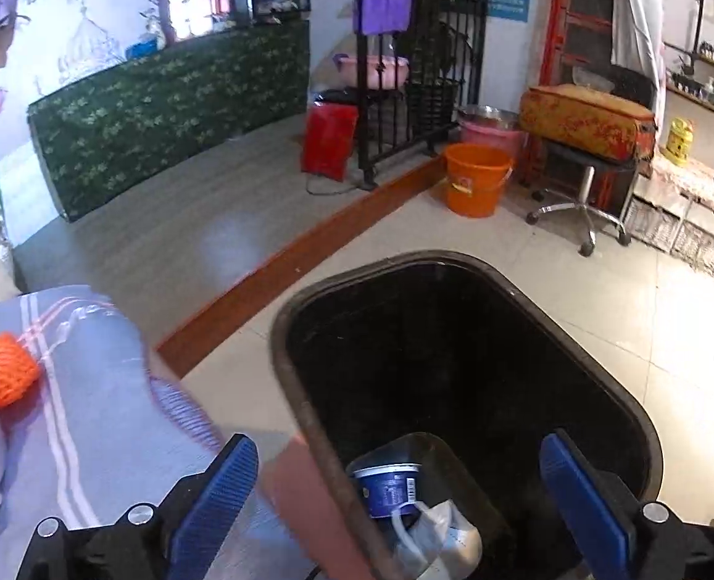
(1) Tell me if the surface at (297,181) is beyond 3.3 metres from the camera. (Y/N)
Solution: N
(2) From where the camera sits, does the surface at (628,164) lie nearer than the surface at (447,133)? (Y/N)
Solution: Y
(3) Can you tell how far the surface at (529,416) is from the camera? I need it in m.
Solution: 0.310
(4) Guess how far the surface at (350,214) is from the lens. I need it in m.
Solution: 1.378
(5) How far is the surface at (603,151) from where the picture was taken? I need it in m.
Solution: 1.050
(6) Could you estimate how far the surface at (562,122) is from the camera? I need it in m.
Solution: 1.130
